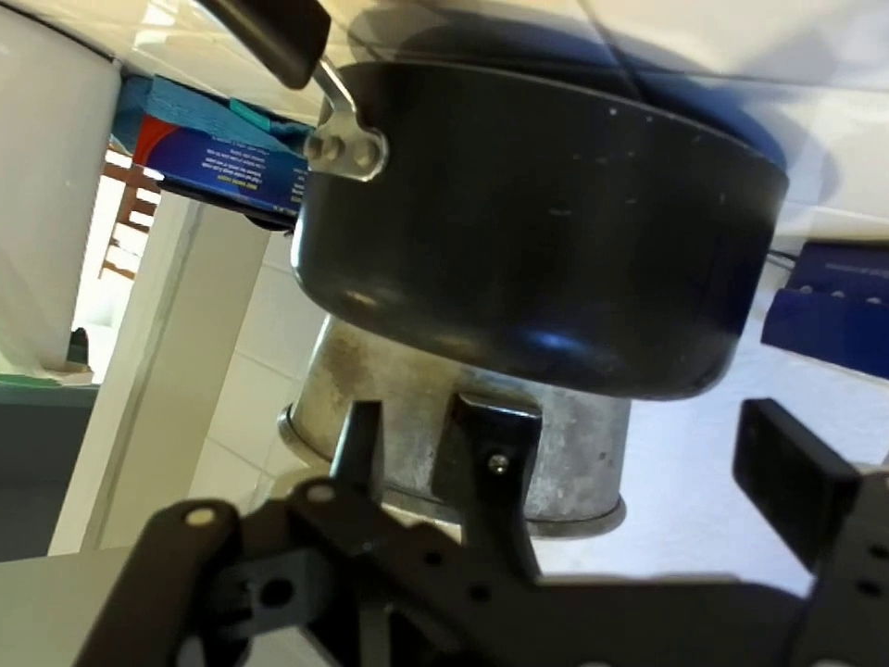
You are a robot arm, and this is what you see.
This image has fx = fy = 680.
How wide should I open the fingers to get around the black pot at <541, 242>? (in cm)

8.7 centimeters

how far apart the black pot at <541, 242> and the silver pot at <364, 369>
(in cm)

8.2 centimeters

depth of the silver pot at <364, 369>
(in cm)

24.5 centimeters

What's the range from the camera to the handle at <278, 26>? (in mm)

195 millimeters

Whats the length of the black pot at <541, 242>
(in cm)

16.1 centimeters

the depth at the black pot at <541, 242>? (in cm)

20.1 centimeters

